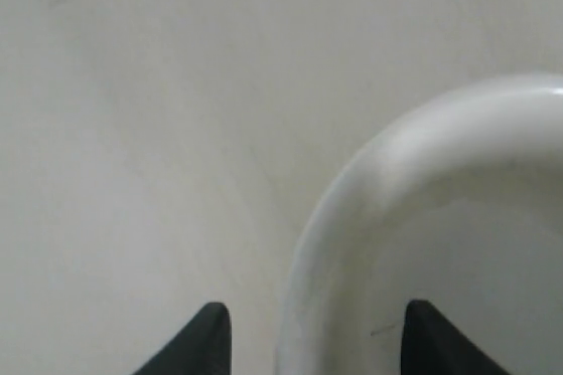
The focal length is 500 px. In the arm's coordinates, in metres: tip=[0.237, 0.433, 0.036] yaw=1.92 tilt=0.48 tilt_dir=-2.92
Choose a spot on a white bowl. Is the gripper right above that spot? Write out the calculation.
White bowl: pixel (474, 244)
Where the gripper would land: (310, 322)
Gap right in the picture ≈ 0.053 m
Gap up in the picture ≈ 0.024 m
Picture right, in the arm's axes = (cos(yaw), sin(yaw)) = (cos(1.92), sin(1.92)) = (-0.342, 0.940)
Picture up, in the arm's axes = (-sin(yaw), cos(yaw)) = (-0.940, -0.342)
Move = gap right × picture right + gap up × picture up = 0.053 × (-0.342, 0.940) + 0.024 × (-0.940, -0.342) = (-0.041, 0.042) m
Target = tip + move = (0.237, 0.433) + (-0.041, 0.042) = (0.196, 0.475) m
Length of the move = √((-0.041)² + 0.042²) = 0.059 m
Lined up (within 0.02 m)? 0.059 ≥ 0.02, so no
